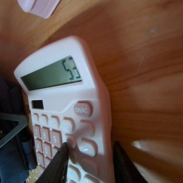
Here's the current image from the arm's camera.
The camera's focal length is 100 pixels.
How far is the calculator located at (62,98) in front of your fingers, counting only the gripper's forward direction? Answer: About 0.016 meters
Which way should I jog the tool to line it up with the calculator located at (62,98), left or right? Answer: Left
